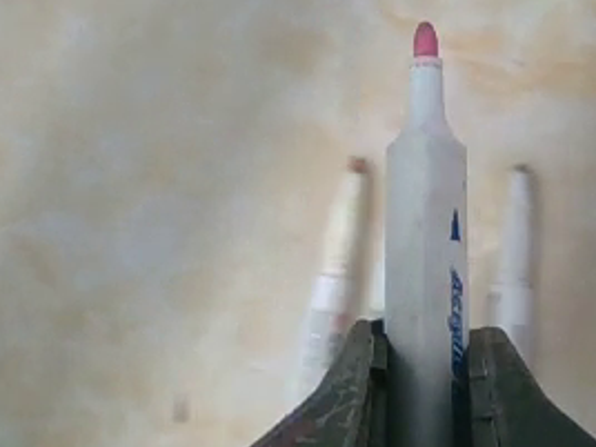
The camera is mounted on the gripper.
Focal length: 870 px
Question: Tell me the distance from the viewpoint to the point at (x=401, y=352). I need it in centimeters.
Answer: 13.0cm.

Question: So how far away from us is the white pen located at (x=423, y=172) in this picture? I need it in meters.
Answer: 0.136m.

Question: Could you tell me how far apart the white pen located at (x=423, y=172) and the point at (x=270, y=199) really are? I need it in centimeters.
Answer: 12.6cm.

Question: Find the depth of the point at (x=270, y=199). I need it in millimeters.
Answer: 259mm.

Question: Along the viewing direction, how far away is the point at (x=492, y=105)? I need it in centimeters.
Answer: 22.5cm.

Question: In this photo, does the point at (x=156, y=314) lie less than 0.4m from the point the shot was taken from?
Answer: Yes.

